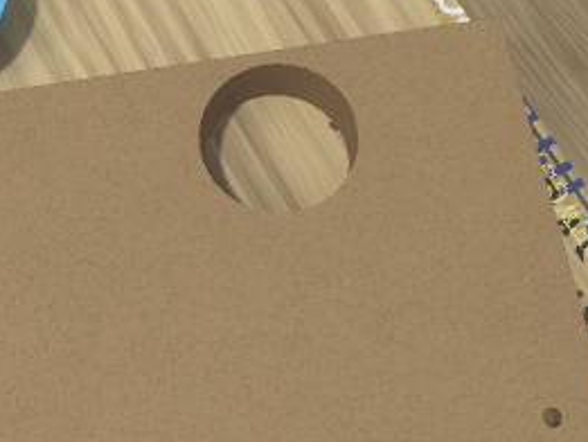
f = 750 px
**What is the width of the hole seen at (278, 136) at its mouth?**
0.054m

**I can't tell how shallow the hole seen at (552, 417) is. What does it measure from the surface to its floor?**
0.006m

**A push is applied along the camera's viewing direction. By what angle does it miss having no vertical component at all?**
74°

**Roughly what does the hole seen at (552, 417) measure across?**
0.006m

